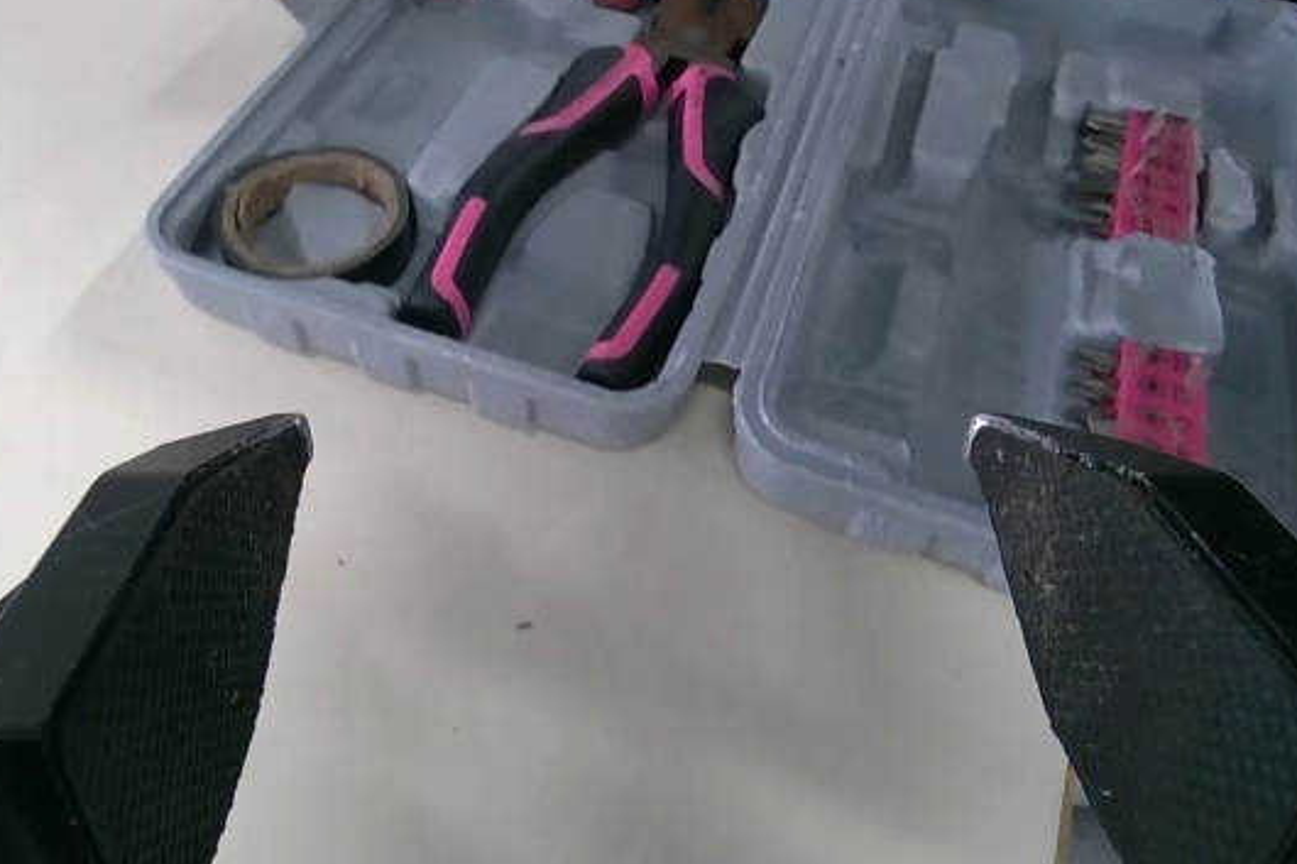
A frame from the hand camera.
How far apart, point to point, are the pliers at [683, 57] and the black tape roll at [265, 184]?
A. 11 cm B. 22 cm
A. 11 cm

Width across the black tape roll, please.
A. 7 cm B. 4 cm
B. 4 cm

The black tape roll is how far from the camera?
A. 6 cm B. 22 cm C. 12 cm
B. 22 cm

